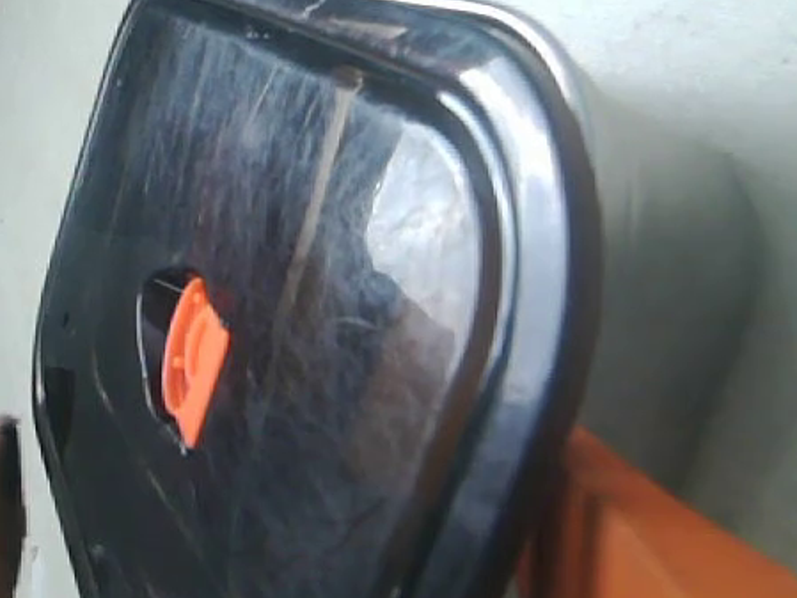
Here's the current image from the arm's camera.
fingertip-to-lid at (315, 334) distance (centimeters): 2
